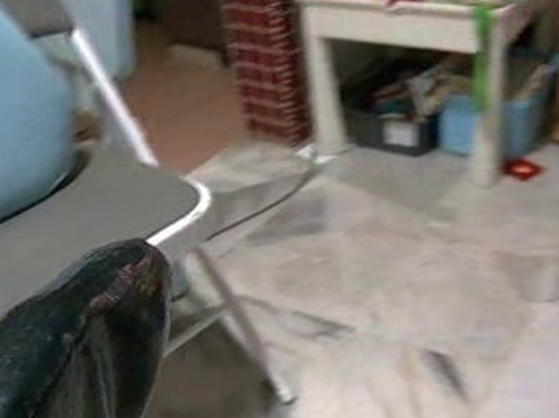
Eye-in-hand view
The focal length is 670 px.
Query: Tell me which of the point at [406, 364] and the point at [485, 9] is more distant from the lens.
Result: The point at [485, 9].
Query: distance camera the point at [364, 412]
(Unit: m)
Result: 1.054 meters.
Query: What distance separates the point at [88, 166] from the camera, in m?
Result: 0.995 meters.
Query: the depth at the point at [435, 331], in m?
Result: 1.177 meters.
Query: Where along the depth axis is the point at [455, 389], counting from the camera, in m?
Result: 1.063 meters.
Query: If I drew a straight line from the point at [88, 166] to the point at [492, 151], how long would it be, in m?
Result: 0.898 meters.
